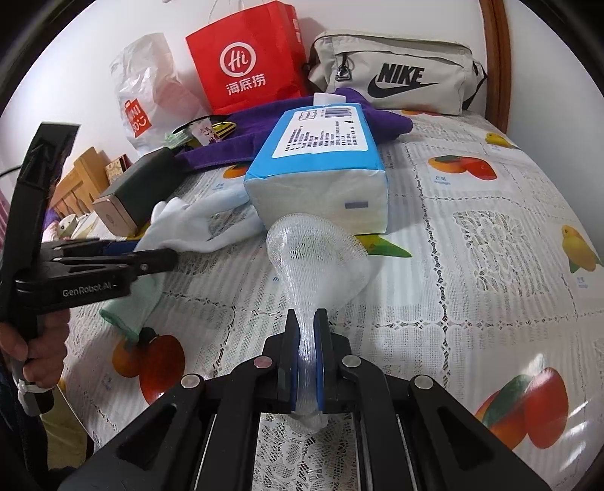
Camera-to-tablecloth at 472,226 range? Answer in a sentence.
In this image, the depth of the tablecloth at 472,226 is roughly 146 millimeters.
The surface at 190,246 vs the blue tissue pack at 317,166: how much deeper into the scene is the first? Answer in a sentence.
The extra depth of the surface at 190,246 over the blue tissue pack at 317,166 is 37 millimeters.
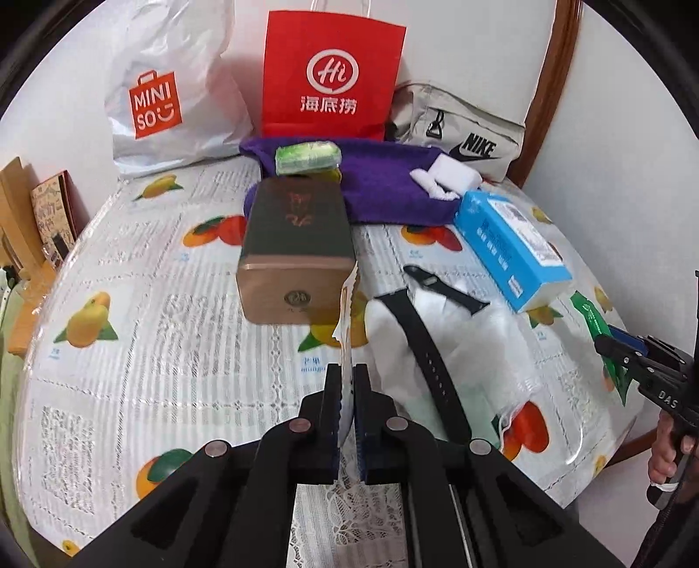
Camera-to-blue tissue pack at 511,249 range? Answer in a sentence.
In this image, the depth of the blue tissue pack at 511,249 is roughly 246 millimeters.
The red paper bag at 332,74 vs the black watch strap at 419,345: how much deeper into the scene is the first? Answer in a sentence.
The extra depth of the red paper bag at 332,74 over the black watch strap at 419,345 is 134 millimeters.
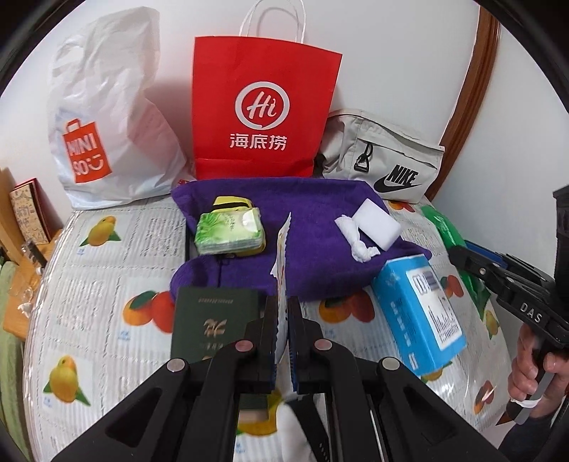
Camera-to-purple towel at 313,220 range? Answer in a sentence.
In this image, the depth of the purple towel at 313,220 is roughly 364 millimeters.
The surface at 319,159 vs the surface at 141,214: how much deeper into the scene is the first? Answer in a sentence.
The extra depth of the surface at 319,159 over the surface at 141,214 is 125 millimeters.
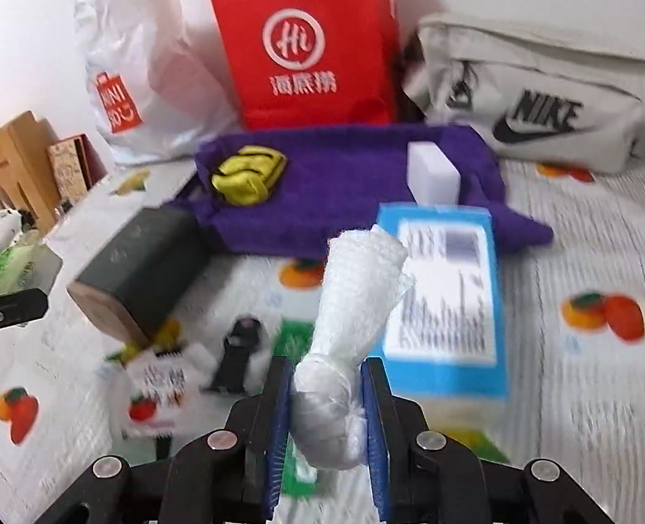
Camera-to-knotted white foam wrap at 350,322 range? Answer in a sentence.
In this image, the depth of the knotted white foam wrap at 350,322 is roughly 122 millimeters.
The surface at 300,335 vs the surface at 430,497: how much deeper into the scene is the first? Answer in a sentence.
The extra depth of the surface at 300,335 over the surface at 430,497 is 204 millimeters.
